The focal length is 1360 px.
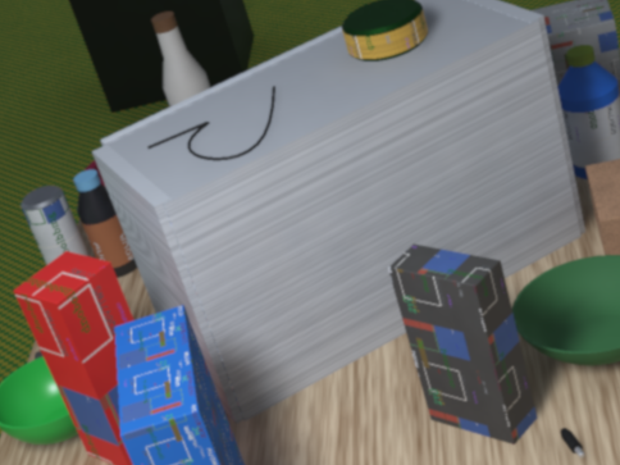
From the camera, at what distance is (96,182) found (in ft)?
5.398

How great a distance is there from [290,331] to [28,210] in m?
0.431

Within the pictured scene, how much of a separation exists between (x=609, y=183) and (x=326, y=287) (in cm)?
32.9

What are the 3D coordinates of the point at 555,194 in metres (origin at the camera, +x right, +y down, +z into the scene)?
(0.260, -0.041, 1.455)

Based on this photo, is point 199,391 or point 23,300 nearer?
point 199,391

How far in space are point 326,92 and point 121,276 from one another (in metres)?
0.461

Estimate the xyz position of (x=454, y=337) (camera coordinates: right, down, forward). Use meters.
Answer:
(0.127, 0.092, 1.200)

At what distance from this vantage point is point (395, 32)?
1.367 metres

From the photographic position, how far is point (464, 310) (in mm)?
1171

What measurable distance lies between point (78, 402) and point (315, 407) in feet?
0.771

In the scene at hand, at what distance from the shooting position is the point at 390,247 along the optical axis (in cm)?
137.8

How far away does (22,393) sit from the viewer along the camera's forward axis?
4.827 feet

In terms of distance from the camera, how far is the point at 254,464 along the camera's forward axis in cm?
130.6

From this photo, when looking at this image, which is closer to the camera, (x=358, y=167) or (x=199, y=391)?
(x=199, y=391)

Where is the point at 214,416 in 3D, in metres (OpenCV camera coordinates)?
(-0.081, 0.156, 1.150)

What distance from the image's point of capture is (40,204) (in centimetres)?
161.7

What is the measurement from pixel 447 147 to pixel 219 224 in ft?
0.829

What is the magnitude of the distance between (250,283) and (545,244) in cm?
35.0

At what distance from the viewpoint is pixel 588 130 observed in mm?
1554

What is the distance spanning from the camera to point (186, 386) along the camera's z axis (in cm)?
108.2
